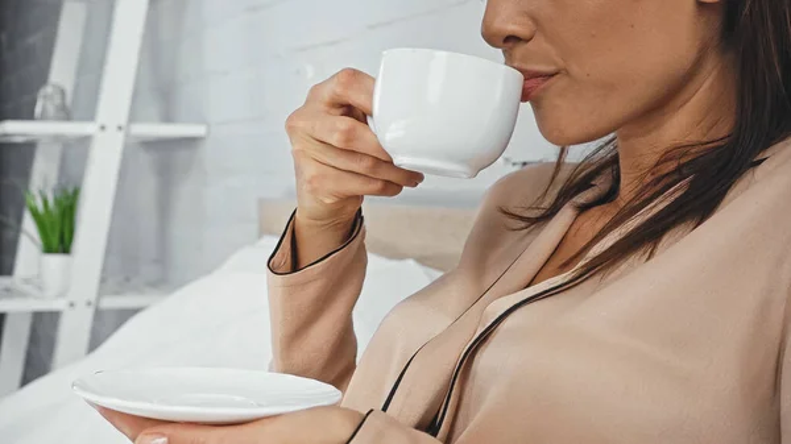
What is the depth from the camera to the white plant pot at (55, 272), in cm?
227.9
